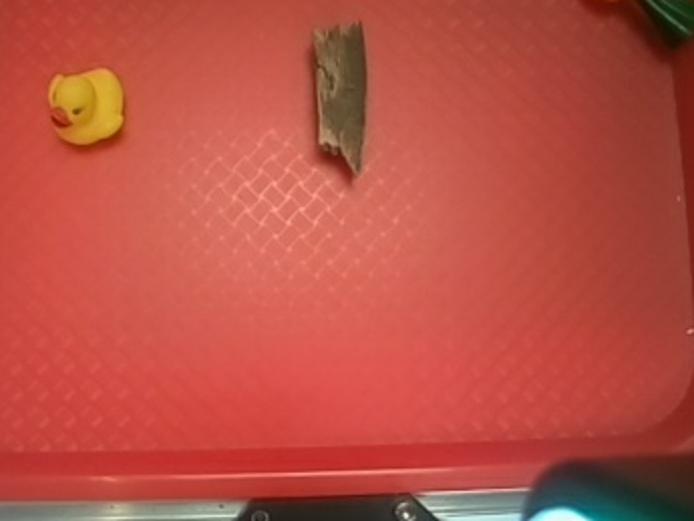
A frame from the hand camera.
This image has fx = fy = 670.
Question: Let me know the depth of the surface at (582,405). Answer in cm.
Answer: approximately 28.5 cm

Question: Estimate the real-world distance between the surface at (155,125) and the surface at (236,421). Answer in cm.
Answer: approximately 13.0 cm

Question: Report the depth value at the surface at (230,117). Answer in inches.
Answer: approximately 11.3 in

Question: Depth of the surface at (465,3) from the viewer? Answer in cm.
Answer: approximately 30.9 cm

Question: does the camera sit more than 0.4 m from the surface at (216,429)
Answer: no

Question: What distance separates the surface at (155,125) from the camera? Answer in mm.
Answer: approximately 283 mm

